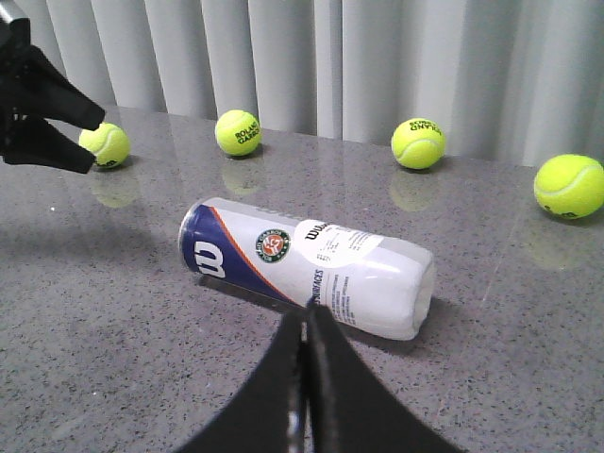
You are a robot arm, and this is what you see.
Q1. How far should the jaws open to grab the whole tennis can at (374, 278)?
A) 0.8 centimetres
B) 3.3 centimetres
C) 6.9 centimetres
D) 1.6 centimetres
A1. C

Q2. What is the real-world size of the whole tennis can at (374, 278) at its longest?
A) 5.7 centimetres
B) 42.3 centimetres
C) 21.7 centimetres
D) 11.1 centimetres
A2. C

